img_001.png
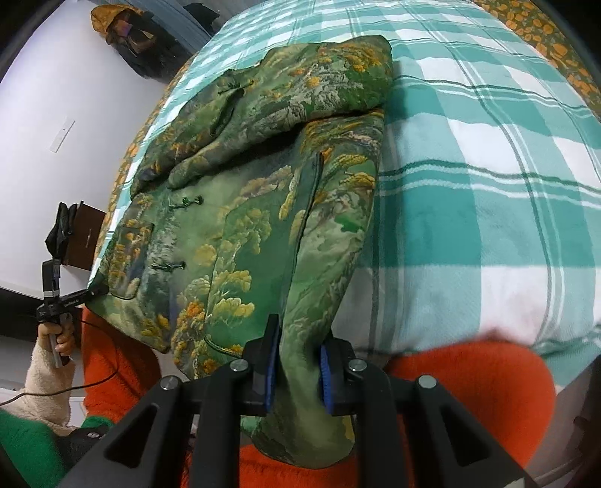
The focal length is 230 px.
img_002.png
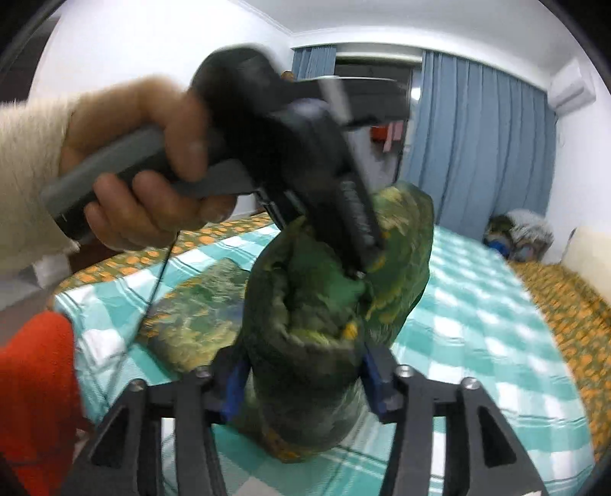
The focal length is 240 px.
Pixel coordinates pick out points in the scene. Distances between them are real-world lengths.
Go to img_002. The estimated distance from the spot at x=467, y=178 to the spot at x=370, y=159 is 226cm.
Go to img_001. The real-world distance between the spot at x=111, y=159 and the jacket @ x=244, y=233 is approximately 233cm.
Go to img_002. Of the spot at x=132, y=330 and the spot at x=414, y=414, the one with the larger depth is the spot at x=132, y=330.
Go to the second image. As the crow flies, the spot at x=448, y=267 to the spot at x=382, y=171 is 334cm.
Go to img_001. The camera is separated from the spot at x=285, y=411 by 9cm.
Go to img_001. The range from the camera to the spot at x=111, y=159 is 151cm.
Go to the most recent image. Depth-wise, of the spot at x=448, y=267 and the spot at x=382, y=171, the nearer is the spot at x=448, y=267.
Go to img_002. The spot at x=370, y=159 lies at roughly 376cm from the camera.
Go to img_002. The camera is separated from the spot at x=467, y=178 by 178cm.
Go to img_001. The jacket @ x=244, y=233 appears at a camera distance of 20cm.
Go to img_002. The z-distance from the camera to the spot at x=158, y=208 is 8cm.
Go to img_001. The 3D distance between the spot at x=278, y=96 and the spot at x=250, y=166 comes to 10cm.
